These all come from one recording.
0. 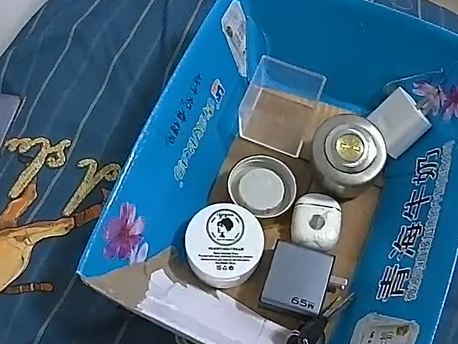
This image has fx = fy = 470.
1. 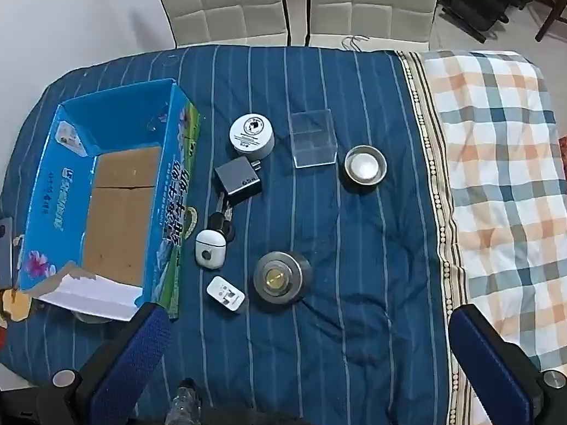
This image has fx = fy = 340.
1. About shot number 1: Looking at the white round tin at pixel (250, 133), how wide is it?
roughly 2.7 in
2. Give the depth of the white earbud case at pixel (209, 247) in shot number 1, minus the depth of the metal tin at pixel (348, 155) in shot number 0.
2.4 in
